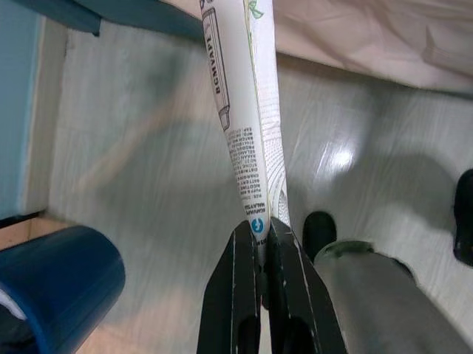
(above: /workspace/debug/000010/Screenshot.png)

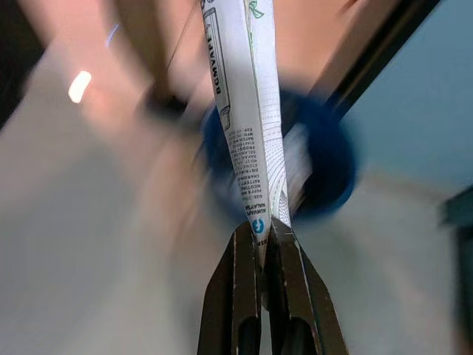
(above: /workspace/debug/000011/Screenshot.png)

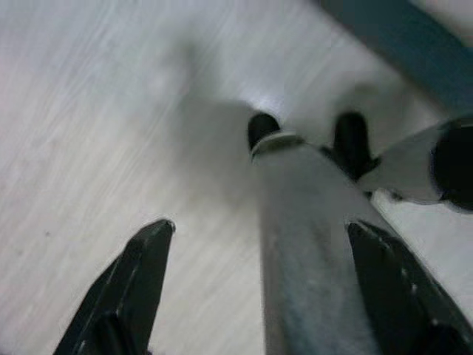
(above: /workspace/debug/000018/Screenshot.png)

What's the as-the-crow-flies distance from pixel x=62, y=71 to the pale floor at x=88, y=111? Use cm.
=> 7.5 cm.
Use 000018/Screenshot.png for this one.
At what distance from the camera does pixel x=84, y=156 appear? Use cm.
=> 55.7 cm.
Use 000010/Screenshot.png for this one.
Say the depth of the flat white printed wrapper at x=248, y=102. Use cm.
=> 9.5 cm.
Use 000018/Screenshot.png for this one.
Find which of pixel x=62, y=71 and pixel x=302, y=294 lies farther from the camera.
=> Pixel x=62, y=71.
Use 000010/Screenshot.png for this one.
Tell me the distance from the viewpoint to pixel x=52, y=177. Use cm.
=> 71.3 cm.
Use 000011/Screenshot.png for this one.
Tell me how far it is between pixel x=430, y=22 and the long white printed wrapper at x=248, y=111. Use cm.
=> 48.2 cm.
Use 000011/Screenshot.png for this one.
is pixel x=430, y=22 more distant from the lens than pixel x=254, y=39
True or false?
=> True.
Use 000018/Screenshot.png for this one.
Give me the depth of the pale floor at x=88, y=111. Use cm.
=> 53.4 cm.
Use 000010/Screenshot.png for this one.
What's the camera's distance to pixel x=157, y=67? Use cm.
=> 64.2 cm.
